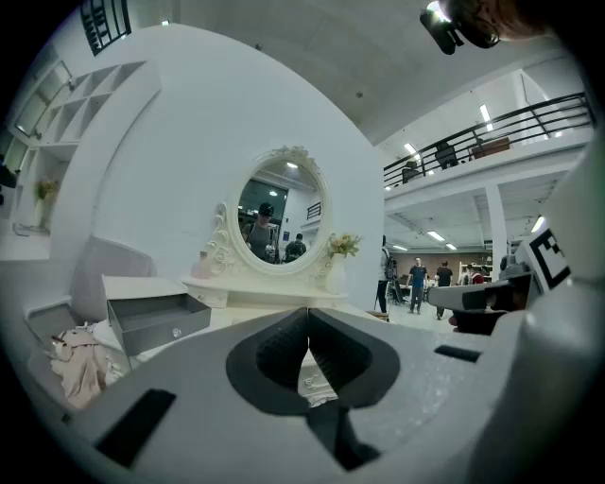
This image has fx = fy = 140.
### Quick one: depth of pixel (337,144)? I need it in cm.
90.8cm

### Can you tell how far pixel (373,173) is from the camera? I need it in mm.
1073mm

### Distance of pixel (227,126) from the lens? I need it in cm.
60.9cm

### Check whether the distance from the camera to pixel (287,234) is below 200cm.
Yes

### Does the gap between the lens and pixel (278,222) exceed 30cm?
Yes

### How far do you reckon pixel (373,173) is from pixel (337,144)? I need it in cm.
41.0cm

